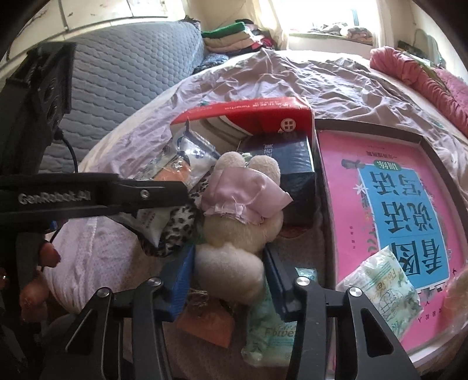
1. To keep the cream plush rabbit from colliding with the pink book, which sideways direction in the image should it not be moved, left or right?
Right
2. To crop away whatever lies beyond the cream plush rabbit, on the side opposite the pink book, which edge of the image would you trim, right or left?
Left
